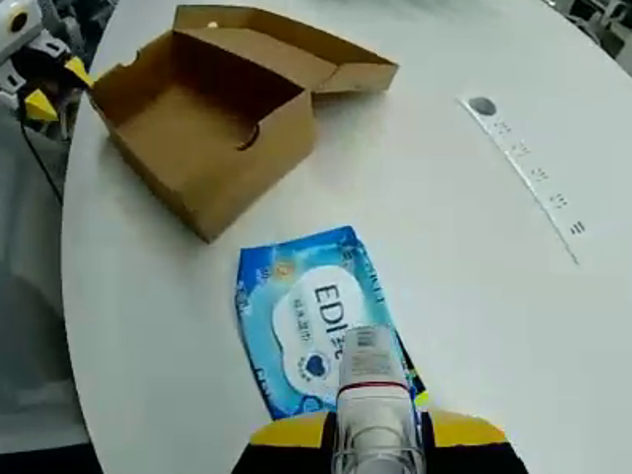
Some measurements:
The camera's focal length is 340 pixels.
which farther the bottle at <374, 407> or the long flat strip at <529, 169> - The long flat strip
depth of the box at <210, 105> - 42.3cm
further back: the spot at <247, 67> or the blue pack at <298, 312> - The spot at <247, 67>
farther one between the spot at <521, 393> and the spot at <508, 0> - The spot at <508, 0>
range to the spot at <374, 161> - 36.4cm
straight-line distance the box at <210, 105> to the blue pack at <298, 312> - 32.1cm
